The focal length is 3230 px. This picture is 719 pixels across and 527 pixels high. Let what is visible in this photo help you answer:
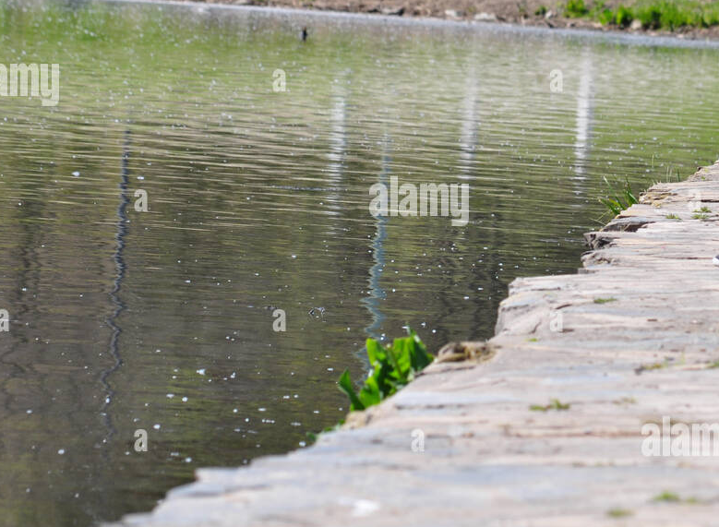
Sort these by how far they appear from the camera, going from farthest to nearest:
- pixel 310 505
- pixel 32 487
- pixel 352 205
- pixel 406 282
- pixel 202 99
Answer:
pixel 202 99 → pixel 352 205 → pixel 406 282 → pixel 32 487 → pixel 310 505

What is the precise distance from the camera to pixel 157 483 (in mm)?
10495

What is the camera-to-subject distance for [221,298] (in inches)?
602

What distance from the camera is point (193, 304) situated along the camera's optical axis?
15049 millimetres

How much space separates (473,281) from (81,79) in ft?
51.6

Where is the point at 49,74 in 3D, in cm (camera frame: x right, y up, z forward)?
(-308, 188, 3218)

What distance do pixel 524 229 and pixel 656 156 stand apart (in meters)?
6.84

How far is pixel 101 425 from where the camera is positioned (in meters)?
11.6

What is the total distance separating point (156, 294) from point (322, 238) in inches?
123

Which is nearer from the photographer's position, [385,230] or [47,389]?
[47,389]

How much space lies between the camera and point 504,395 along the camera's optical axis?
9566mm

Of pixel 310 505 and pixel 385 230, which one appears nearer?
pixel 310 505

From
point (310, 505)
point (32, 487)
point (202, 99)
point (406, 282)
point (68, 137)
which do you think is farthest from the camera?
point (202, 99)

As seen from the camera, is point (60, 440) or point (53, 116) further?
point (53, 116)

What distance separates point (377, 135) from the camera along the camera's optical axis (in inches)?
1047

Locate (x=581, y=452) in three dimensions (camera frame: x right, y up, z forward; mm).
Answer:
(568, -483, 8244)

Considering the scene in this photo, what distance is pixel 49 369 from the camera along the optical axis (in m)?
12.8

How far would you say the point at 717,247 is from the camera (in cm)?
1502

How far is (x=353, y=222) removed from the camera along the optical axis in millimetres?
19237

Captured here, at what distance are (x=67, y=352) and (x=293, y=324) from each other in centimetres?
166

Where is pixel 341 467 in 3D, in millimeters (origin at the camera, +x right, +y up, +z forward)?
(-47, -523, 8287)

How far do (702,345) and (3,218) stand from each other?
327 inches

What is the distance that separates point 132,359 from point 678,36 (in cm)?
4237
